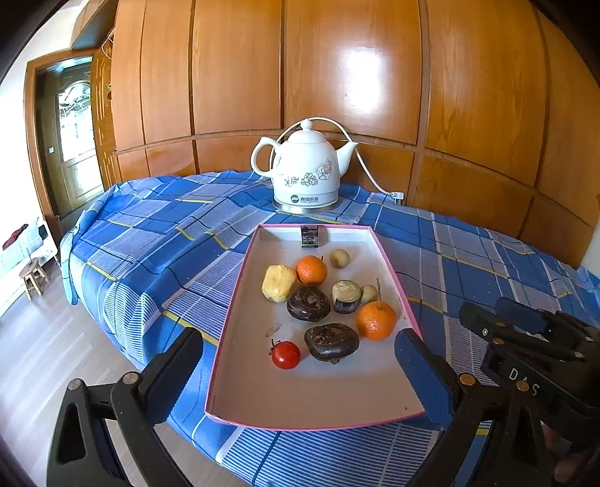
| spatial distance the small red tomato at pixel x=285, y=354 to the white ceramic electric kettle at pixel x=305, y=168 | 0.358m |
| the small red tomato width (real) | 0.029m |
| far object the small red tomato vs the white ceramic electric kettle | the white ceramic electric kettle |
